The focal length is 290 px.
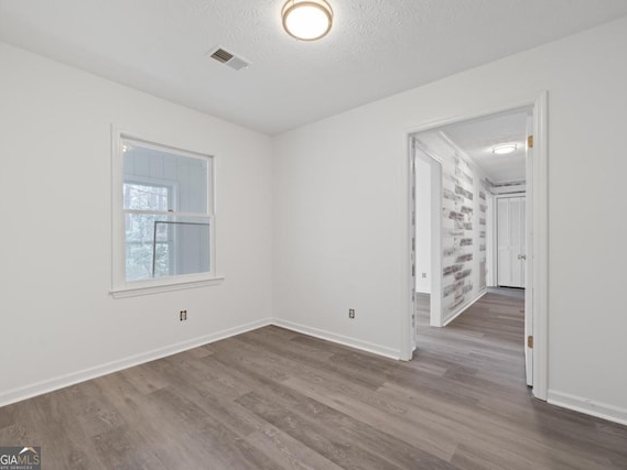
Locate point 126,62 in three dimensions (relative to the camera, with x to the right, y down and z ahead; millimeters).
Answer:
(-1524, -1412, 2443)

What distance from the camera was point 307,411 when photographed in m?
2.04

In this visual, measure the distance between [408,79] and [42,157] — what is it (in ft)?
10.3

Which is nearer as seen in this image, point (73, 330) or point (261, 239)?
point (73, 330)

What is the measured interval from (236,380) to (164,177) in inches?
86.4

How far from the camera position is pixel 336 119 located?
135 inches

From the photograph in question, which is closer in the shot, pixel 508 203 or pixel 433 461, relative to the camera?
pixel 433 461

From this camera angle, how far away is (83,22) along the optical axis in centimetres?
201

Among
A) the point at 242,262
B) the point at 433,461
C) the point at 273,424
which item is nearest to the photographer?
the point at 433,461

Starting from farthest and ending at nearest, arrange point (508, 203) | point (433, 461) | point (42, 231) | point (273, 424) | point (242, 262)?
point (508, 203) > point (242, 262) > point (42, 231) > point (273, 424) > point (433, 461)

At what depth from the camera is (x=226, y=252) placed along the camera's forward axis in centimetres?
366

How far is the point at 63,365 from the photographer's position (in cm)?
246

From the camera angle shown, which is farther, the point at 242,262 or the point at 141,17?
the point at 242,262

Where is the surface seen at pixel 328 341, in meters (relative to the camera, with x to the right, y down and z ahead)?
(0.19, 1.25, 3.42)

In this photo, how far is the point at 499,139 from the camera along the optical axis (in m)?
4.14

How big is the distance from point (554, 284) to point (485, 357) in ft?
3.87

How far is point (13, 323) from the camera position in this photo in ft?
7.39

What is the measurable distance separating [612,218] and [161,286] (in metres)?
3.79

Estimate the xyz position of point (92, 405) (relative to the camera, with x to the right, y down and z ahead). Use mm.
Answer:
(-1590, 1230, 2164)

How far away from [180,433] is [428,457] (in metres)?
1.48

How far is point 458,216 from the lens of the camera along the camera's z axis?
465 cm

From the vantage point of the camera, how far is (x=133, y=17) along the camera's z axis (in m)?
1.96

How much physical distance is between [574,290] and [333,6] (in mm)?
2502
